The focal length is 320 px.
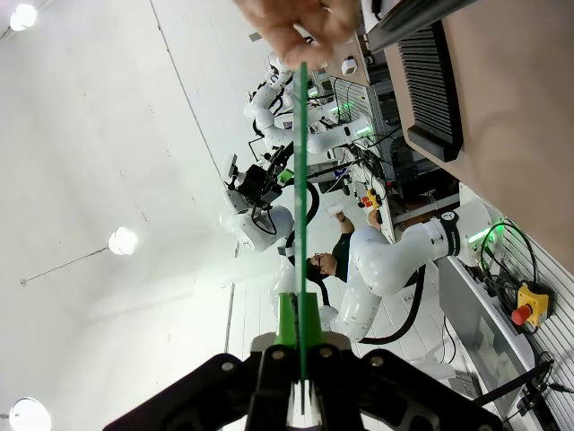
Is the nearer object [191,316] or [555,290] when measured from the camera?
[555,290]

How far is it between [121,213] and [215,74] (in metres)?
2.855

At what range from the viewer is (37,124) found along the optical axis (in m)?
4.134

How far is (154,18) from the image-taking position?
378.2 centimetres

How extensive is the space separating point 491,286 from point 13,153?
19.292 ft

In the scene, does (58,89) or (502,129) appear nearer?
(502,129)

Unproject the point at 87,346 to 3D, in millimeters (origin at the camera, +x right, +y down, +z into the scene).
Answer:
(-2734, 1692, 3569)

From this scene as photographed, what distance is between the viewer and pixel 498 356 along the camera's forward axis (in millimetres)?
771

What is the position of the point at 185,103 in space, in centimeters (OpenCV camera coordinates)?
(-155.2, -177.9, 447.8)

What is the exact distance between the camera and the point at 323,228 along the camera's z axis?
4.575 metres

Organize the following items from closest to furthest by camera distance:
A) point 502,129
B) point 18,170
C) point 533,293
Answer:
1. point 502,129
2. point 533,293
3. point 18,170

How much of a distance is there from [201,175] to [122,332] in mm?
2713

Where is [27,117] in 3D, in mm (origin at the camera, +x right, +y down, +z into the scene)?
(-4451, -1784, 3989)

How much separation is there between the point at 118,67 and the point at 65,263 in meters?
3.246

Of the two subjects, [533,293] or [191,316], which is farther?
[191,316]

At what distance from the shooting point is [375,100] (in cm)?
164.6

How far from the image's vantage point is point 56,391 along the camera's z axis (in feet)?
9.502

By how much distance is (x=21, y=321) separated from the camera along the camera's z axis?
3176mm

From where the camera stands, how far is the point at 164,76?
4240mm

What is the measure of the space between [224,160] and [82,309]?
3.420 meters

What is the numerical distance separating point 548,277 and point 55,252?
5.749 m

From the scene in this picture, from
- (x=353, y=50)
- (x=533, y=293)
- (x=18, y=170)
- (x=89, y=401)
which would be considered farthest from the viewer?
(x=18, y=170)

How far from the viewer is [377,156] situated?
71.61 inches
